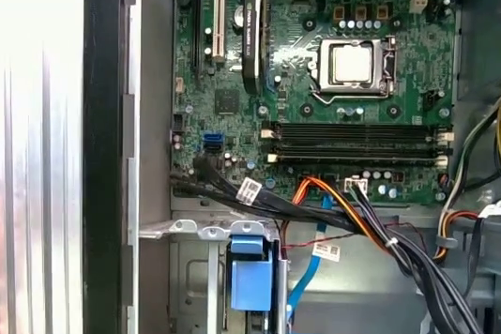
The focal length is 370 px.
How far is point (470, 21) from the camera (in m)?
0.312
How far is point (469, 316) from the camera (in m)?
0.238
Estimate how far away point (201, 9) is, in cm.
32.4
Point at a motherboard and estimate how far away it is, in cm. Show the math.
Location: (325, 83)
Opposite edges: (174, 89), (451, 97)
Apparent size = sqrt((451 - 174)**2 + (97 - 89)**2) = 277 px
Real size ~ 24.2 cm
Depth = focal length * real size / apparent size = 370 * 24.2 / 277 = 32.3 cm
